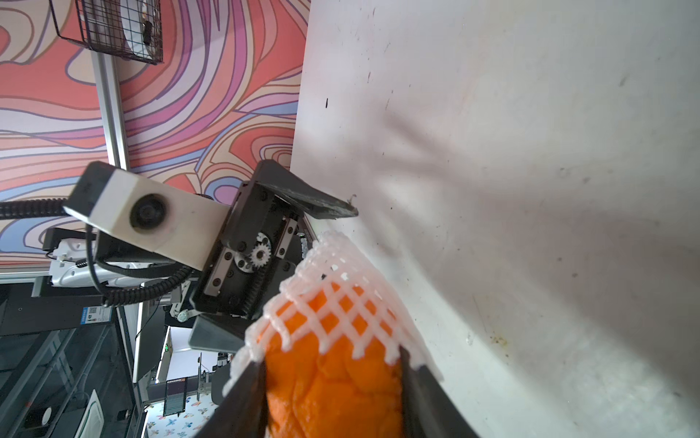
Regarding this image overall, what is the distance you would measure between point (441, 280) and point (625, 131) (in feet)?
0.38

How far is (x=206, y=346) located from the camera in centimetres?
17.1

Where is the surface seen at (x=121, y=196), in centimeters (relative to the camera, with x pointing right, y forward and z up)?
(-11.8, 13.4, 1.1)

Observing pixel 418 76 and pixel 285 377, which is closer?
pixel 285 377

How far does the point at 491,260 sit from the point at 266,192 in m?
0.17

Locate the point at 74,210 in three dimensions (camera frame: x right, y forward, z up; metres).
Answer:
(-0.142, 0.132, 0.004)

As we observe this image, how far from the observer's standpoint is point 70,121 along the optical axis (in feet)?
1.65

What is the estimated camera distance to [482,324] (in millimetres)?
147

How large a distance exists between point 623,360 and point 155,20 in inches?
24.49

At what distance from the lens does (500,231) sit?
13.9 cm

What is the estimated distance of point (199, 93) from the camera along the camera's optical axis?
0.56 m

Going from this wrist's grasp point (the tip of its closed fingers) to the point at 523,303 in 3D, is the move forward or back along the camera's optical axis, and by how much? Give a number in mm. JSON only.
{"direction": "forward", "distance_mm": 32}

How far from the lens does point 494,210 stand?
0.14 m

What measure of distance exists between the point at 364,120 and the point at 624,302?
0.810 feet

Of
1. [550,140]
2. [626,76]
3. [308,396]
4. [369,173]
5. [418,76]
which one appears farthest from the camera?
[369,173]

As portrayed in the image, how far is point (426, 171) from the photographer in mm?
193

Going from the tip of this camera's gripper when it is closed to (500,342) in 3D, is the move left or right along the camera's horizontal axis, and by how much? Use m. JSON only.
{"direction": "right", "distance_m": 0.091}

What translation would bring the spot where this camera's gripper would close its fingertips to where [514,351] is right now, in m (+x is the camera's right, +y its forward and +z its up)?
(0.094, 0.036, -0.016)

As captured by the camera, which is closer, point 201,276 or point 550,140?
point 550,140

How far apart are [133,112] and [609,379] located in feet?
2.50

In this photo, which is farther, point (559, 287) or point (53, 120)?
point (53, 120)

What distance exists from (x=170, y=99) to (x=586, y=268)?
0.71 m

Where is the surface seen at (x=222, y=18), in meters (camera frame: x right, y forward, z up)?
(-0.244, 0.519, 0.396)

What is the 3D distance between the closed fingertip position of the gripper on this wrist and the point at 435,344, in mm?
116

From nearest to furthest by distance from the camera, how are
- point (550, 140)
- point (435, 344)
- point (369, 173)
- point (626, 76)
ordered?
point (626, 76), point (550, 140), point (435, 344), point (369, 173)

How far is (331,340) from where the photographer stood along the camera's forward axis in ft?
0.26

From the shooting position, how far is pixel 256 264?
0.20 meters
